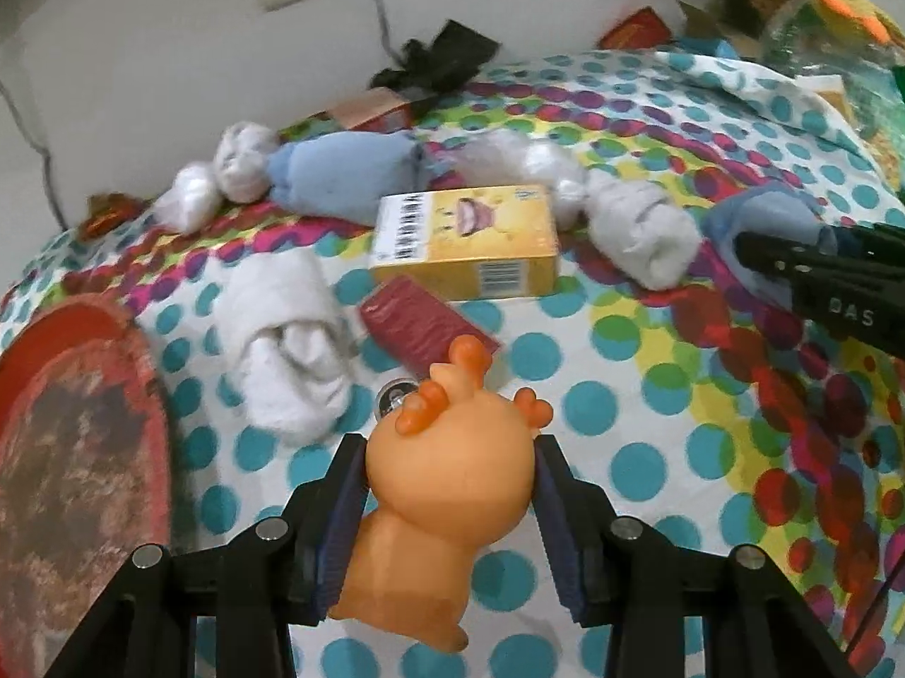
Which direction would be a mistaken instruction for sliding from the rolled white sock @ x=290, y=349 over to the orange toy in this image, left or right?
Left.
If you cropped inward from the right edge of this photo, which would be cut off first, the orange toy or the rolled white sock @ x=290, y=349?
The orange toy.
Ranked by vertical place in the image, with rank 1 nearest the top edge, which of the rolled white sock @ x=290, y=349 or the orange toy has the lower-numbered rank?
The rolled white sock.
